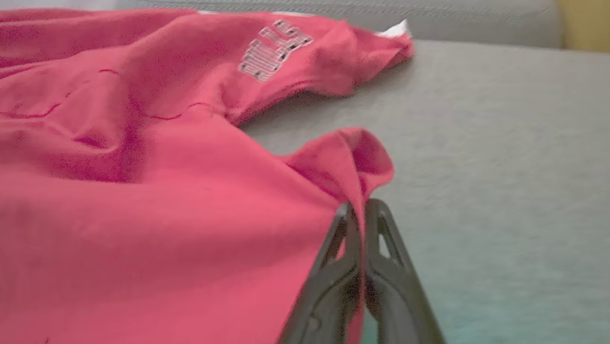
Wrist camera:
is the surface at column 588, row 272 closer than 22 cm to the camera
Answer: Yes
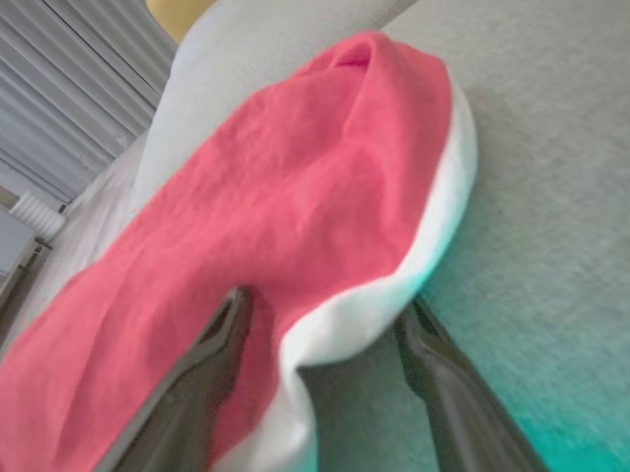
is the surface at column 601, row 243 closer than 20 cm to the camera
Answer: Yes
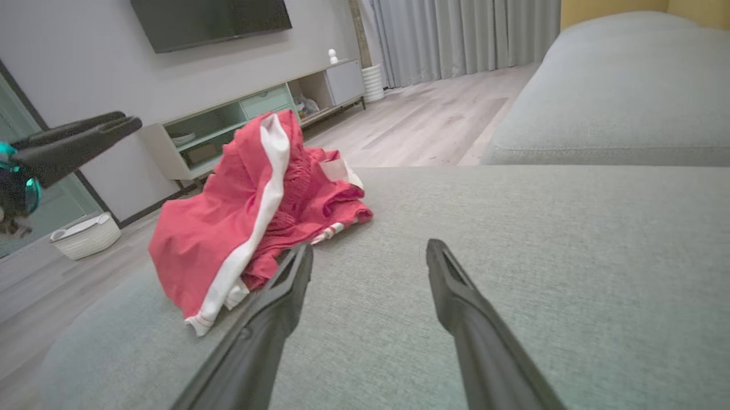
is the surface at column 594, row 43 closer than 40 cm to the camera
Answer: No
